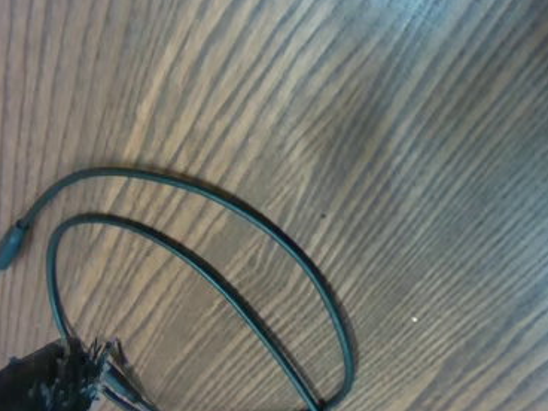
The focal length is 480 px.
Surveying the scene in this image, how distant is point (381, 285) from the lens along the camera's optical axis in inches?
7.57

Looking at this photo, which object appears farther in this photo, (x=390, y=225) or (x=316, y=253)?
(x=316, y=253)

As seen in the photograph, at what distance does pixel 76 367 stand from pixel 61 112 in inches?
6.46

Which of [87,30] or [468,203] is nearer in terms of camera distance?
[468,203]

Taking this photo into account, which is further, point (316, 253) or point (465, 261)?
point (316, 253)

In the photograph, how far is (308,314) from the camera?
21.7 centimetres

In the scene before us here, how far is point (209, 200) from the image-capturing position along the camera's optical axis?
213 millimetres

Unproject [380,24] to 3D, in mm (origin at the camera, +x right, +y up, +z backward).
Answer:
(34, 58, -149)

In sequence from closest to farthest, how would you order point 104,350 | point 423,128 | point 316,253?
point 423,128 → point 316,253 → point 104,350

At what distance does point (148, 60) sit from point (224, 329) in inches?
5.17

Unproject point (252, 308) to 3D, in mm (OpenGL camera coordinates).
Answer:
(-9, -48, -231)

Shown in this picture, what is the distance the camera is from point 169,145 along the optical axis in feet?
0.689

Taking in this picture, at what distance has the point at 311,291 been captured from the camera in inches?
8.27

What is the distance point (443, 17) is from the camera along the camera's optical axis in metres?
0.139

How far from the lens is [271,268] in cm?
21.5

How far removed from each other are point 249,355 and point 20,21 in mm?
182

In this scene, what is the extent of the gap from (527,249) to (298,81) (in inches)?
3.92

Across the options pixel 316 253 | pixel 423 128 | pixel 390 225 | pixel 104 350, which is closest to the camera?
pixel 423 128

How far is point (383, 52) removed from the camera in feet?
0.499

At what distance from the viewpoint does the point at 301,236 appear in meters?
0.199

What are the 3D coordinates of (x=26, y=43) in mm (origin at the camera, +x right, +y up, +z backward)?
(-106, 70, -221)

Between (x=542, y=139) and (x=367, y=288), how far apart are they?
0.296ft

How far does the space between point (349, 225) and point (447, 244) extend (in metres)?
0.038
